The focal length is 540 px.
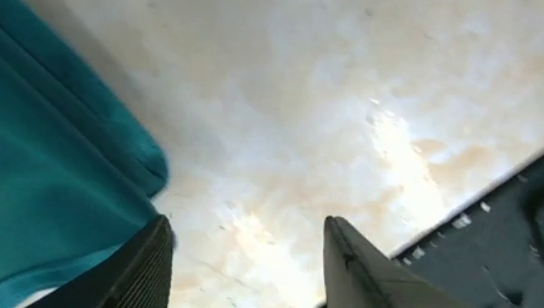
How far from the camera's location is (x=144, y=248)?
11.4cm

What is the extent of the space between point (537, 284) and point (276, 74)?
0.193 meters

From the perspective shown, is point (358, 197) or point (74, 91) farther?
point (358, 197)

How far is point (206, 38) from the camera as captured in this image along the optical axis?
0.163 m

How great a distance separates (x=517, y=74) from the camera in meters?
0.214

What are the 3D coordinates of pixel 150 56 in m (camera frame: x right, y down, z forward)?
(-0.036, -0.029, 0.160)

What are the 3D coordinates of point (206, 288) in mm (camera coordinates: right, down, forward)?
(-26, 53, 212)

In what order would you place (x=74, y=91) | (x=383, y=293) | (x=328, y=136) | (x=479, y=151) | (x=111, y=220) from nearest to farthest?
(x=383, y=293), (x=74, y=91), (x=111, y=220), (x=328, y=136), (x=479, y=151)

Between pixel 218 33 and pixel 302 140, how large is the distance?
5.1 cm

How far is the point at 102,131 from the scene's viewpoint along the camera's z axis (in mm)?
163

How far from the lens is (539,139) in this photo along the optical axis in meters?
0.236

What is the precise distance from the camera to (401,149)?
0.211 m

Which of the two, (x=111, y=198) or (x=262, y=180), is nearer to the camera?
(x=111, y=198)

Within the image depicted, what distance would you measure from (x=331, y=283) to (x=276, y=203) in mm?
73

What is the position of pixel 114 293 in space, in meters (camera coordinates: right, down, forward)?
(-0.027, 0.023, 0.089)

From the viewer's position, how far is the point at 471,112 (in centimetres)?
21.6

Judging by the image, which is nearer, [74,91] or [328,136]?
[74,91]

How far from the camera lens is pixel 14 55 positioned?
0.474ft

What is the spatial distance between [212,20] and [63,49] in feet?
0.144

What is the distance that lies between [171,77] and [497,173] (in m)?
0.151

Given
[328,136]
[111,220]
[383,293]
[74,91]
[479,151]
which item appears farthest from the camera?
[479,151]

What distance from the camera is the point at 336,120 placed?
195 mm

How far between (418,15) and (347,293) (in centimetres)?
11.2
